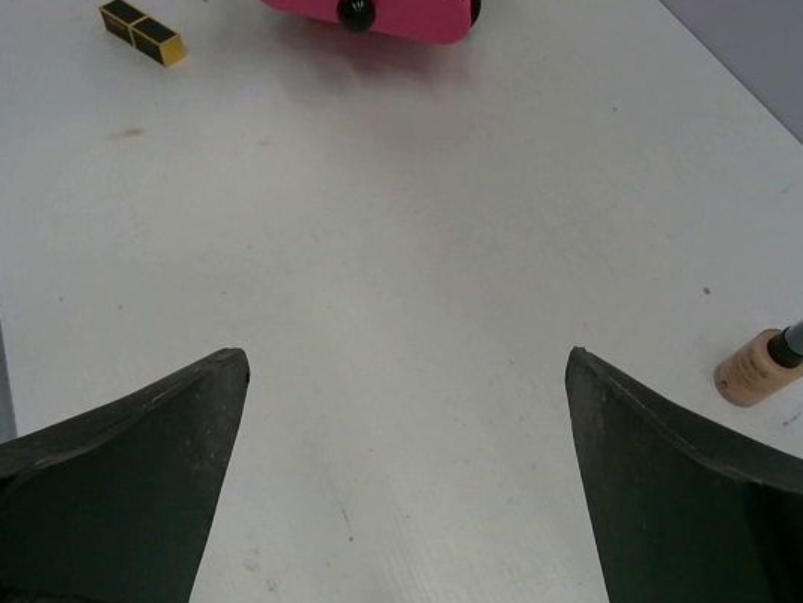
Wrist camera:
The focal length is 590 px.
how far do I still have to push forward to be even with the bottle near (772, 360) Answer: Measured along the approach axis, the fingertips are short of the bottle near (772, 360) by 0.129 metres.
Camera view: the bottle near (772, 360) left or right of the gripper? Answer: The lateral correction needed for the bottle near (772, 360) is to the right.
